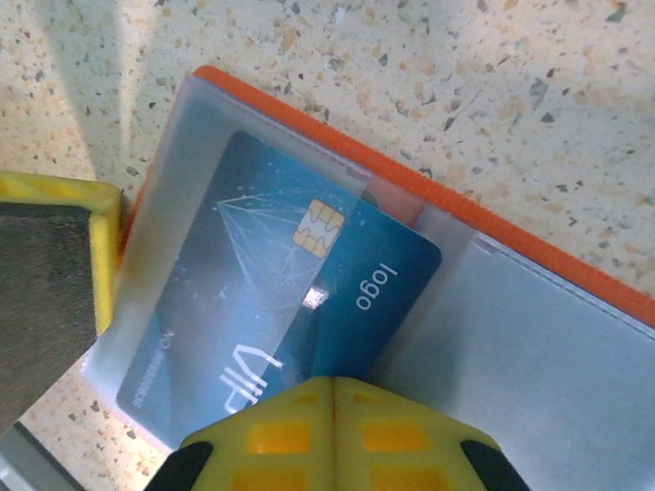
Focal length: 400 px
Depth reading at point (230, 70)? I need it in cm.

10.3

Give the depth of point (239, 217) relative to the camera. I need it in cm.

9.9

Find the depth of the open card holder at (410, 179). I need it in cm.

8.9

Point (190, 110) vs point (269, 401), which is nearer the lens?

point (269, 401)

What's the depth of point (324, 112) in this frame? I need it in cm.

9.6

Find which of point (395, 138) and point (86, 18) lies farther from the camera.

point (86, 18)

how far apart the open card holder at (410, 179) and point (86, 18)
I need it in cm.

10.8

